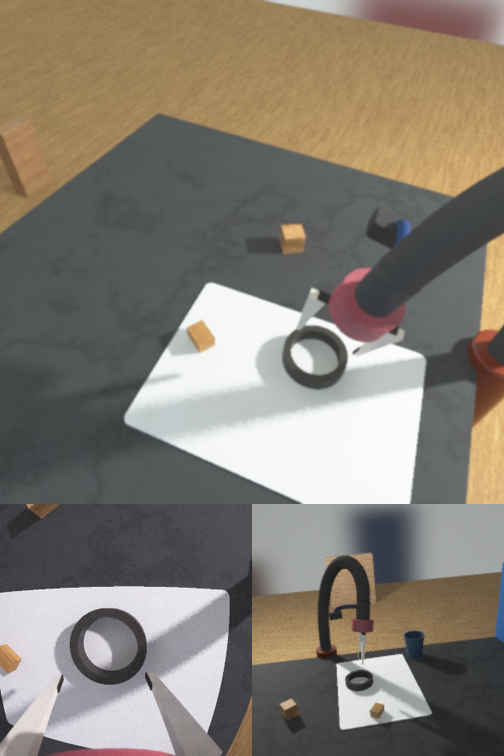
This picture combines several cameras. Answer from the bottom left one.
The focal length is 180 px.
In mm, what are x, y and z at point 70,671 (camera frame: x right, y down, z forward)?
(-81, 63, 253)

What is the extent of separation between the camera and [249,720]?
104.0cm

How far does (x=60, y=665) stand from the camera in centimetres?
25.4

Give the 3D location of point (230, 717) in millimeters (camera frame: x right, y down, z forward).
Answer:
(179, 143, 240)

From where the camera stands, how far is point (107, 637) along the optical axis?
0.791 feet

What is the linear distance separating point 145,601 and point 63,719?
232 millimetres

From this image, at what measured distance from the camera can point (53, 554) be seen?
0.237 metres

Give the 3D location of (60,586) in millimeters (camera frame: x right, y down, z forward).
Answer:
(-94, -64, 242)

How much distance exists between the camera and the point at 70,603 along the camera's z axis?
24.1cm

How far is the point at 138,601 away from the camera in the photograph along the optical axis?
9.11 inches

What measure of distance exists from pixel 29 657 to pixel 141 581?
0.211 meters

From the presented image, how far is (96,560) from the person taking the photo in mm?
233

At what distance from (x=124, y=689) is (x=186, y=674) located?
0.090 meters

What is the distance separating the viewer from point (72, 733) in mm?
268

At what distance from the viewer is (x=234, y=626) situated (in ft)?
0.735
